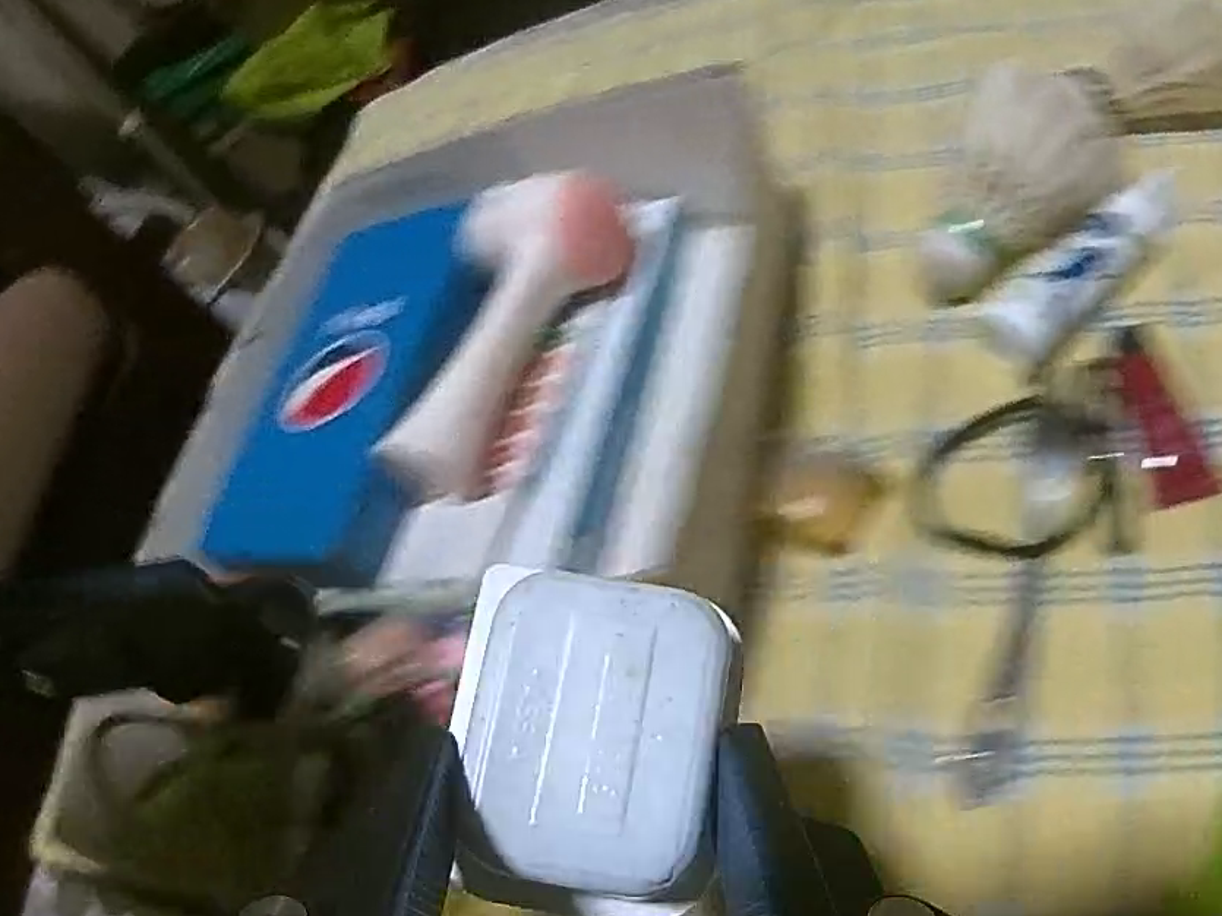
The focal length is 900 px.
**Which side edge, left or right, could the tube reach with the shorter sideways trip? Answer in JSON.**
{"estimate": "right"}

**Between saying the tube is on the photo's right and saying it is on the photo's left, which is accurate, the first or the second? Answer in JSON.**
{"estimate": "the first"}

